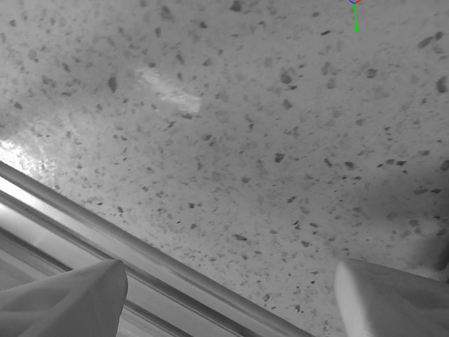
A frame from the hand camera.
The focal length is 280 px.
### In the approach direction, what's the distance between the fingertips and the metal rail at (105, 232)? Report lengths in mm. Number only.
32

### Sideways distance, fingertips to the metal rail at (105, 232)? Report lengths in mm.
left 57

